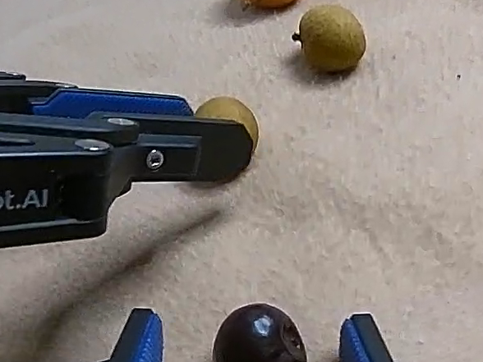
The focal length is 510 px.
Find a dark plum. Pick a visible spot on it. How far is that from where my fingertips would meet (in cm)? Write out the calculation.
Where the fingertips would meet: at (248, 338), depth ≈ 12.9 cm
Dark plum: at (259, 349), depth ≈ 11.7 cm
Forward = object depth - fingertip depth = 11.7 - 12.9 = -1.2 cm
Right of the fingertips ≈ 0.2 cm
Down from the fingertips ≈ -0.1 cm
Straight-line distance = √(forward² + right² + down²) = √((-1.2)² + 0.2² + (-0.1)²) = 1.2 cm
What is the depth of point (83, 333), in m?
0.147
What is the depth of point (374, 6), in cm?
22.8
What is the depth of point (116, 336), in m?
0.145
